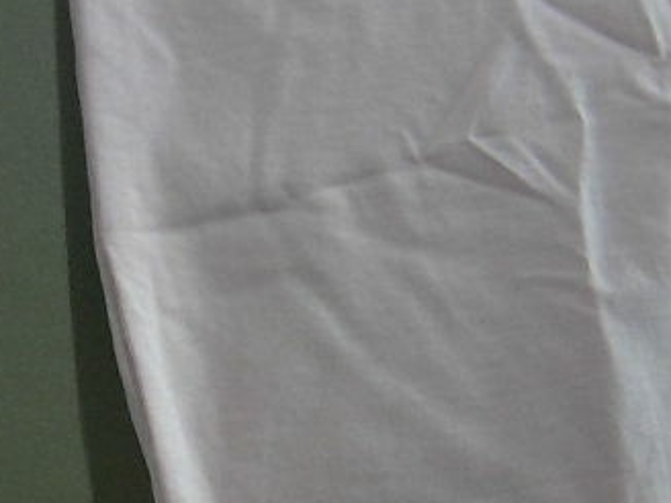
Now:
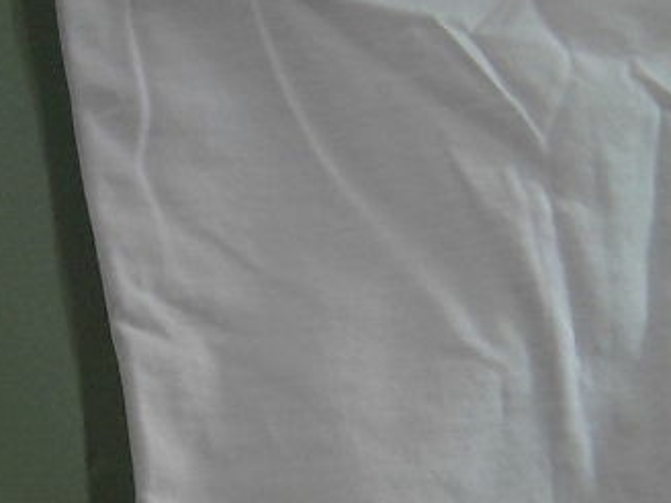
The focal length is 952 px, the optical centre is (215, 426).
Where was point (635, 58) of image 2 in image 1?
out of view
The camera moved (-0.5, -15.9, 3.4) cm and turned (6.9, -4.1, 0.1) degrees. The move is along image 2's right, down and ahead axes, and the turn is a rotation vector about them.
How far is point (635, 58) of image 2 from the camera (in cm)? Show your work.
Same point in image 1: out of view, so can't triangulate
Depth by eye ≈ 22.1 cm
